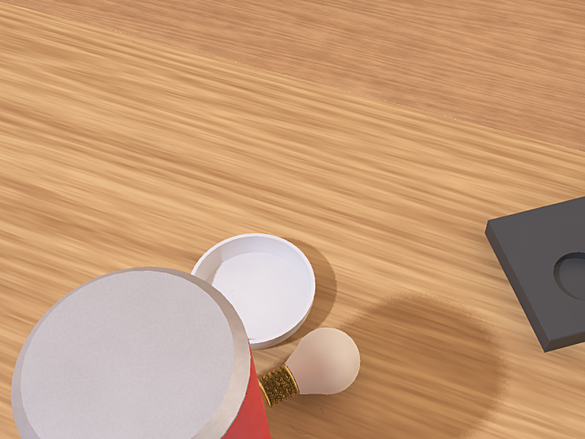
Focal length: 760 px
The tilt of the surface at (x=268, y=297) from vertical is 90°.
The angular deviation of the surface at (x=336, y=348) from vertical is 72°.
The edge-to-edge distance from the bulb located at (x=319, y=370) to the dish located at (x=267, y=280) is 0.008 metres.
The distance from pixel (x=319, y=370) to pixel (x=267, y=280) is 0.065 metres.
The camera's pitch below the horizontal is 54°.
